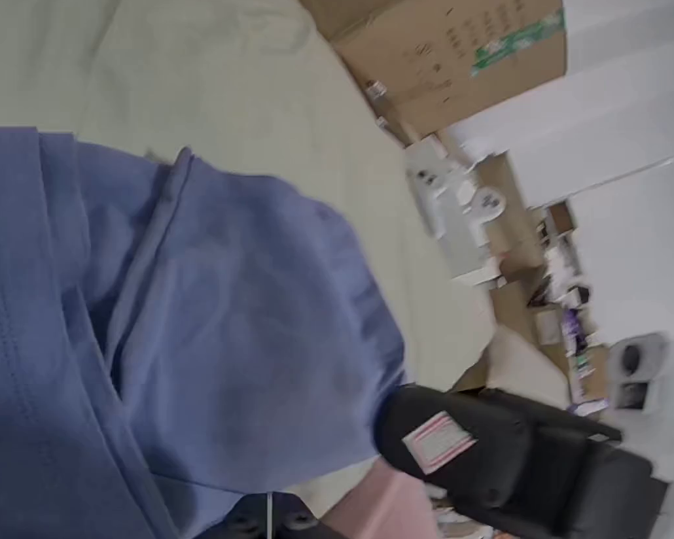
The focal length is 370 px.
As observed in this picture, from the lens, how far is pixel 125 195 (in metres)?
0.14

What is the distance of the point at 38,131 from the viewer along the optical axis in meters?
0.11

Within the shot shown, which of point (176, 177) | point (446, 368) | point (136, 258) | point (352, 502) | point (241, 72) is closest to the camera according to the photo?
point (136, 258)

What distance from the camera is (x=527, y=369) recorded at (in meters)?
0.96

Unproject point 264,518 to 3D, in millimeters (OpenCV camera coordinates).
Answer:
(-17, 62, 77)

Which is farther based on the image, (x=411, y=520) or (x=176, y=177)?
(x=411, y=520)

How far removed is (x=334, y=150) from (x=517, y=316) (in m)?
1.21

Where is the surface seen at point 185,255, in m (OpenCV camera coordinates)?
(-0.065, -0.008, 0.154)

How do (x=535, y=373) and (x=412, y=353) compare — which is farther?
(x=535, y=373)

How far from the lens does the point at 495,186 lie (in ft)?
5.07

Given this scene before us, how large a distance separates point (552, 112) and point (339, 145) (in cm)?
231.5

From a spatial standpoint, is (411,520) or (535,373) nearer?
(411,520)

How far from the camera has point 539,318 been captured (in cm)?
129.7

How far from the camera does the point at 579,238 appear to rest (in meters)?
2.51

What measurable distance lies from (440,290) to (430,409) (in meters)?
0.44

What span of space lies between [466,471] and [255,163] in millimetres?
208

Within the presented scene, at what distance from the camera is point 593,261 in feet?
8.14

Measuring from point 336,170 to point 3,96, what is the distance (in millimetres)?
285

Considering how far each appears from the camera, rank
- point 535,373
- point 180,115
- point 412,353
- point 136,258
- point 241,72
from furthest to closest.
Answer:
point 535,373 > point 412,353 > point 241,72 > point 180,115 > point 136,258

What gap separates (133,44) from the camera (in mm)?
176

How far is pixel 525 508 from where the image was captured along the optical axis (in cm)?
10.2

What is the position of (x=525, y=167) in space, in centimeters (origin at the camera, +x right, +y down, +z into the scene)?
(129.5, -73.6, 234.8)
